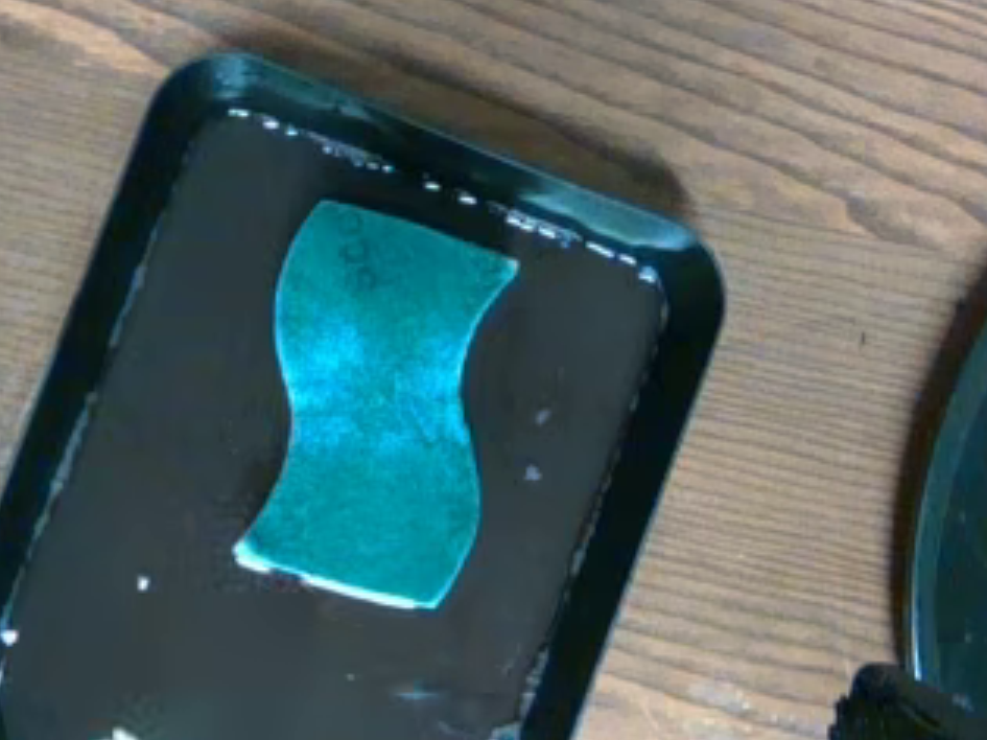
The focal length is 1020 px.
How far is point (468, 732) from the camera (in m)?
0.339
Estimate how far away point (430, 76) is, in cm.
34.7
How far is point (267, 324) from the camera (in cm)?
33.6
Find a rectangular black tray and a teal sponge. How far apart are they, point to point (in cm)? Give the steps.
Rectangular black tray: at (133, 512), depth ≈ 33.0 cm
Teal sponge: at (374, 406), depth ≈ 31.5 cm
Difference across the image ≈ 8.7 cm
Depth difference = 33.0 - 31.5 = 1.5 cm
Total distance = sqrt(difference across the image^2 + depth difference^2) = sqrt(8.7^2 + 1.5^2) = 8.8 cm
